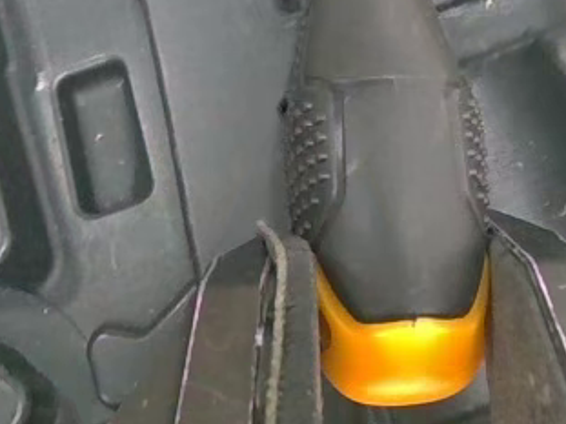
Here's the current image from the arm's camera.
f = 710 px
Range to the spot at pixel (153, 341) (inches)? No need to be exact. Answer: The camera is 5 inches from the spot at pixel (153, 341).
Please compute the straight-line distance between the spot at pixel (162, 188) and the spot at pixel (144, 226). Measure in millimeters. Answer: Just about 7 millimeters.
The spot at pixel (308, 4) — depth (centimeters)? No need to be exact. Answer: That's 10 centimeters.
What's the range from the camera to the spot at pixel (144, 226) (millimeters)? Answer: 126 millimeters.
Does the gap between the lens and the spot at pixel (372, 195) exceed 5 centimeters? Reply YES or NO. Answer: YES.
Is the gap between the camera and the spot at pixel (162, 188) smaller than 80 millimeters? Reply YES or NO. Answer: NO.
